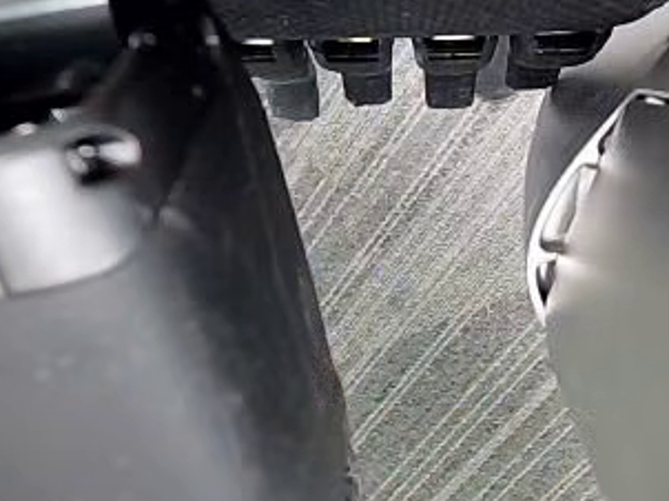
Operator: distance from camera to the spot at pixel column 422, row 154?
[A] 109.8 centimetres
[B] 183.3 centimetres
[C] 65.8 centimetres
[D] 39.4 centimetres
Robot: [C] 65.8 centimetres
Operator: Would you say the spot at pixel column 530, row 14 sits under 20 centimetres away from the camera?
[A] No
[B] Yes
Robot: [B] Yes
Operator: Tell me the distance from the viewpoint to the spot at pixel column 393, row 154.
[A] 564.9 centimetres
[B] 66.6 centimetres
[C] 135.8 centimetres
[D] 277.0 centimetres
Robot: [B] 66.6 centimetres
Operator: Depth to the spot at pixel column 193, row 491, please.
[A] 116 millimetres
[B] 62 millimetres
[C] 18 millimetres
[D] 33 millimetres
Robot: [B] 62 millimetres
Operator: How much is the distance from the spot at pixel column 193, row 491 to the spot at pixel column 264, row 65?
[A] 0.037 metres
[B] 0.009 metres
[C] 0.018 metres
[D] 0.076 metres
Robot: [D] 0.076 metres
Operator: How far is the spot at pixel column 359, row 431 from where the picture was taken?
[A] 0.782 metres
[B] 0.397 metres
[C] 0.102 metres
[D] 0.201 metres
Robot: [A] 0.782 metres
